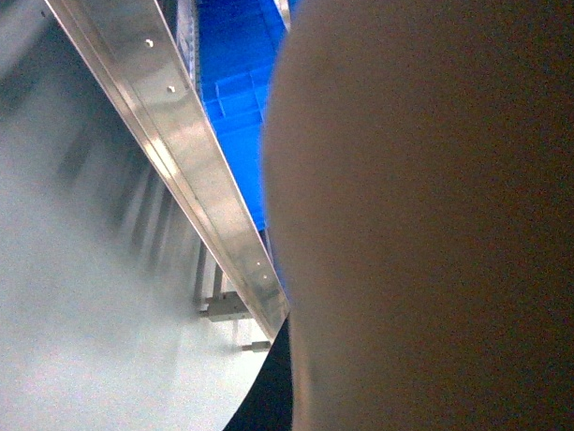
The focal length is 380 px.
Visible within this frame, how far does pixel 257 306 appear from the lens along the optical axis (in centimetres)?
90.2

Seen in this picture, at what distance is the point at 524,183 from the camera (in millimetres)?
44

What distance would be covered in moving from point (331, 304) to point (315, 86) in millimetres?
35

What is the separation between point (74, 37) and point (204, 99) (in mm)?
196

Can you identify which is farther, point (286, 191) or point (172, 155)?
point (172, 155)

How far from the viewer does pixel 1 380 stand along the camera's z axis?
568 mm

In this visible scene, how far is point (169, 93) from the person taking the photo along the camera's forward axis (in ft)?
1.561

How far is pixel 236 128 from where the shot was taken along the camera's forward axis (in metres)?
0.610

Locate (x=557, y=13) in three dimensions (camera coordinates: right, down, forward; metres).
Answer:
(0.031, -0.023, 0.044)

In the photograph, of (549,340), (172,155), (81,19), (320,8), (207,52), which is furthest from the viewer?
(207,52)

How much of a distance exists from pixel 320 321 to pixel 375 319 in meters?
0.013

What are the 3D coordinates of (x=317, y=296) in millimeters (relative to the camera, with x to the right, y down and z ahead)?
(5, 14, 65)

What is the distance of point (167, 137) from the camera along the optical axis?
0.522m

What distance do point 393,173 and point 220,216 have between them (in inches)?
24.03

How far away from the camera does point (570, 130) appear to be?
43 mm

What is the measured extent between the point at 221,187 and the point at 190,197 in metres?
0.054

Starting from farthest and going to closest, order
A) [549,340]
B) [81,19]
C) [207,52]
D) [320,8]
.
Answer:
[207,52], [81,19], [320,8], [549,340]

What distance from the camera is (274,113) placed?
2.80 inches

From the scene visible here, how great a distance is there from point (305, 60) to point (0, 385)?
71.9 cm

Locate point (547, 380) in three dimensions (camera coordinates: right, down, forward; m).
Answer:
(0.031, 0.020, 0.044)

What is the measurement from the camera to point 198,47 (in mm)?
706

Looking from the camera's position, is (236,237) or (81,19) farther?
(236,237)

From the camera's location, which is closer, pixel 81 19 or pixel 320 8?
pixel 320 8
